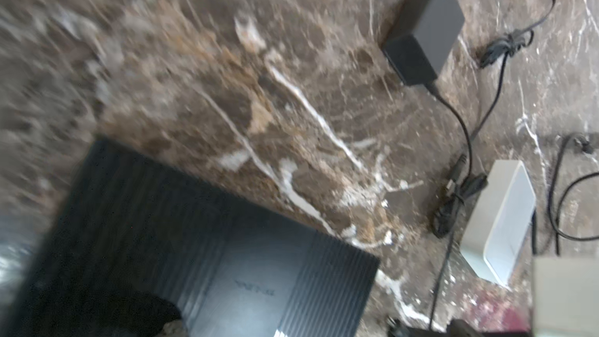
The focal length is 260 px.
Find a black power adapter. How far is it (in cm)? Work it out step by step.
Position in the image: (421, 39)
Endpoints: (398, 17), (453, 45)
Size in the image = sqrt((453 - 398)**2 + (45 - 17)**2) = 62 px
Actual size ~ 3.9 cm
Depth = focal length * actual size / size in the image = 260 * 3.9 / 62 = 16.4 cm
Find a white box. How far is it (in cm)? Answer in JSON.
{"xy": [504, 207], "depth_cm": 24.6}
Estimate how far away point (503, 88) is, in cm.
26.9
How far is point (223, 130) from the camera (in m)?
0.122
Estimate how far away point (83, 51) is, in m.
0.093
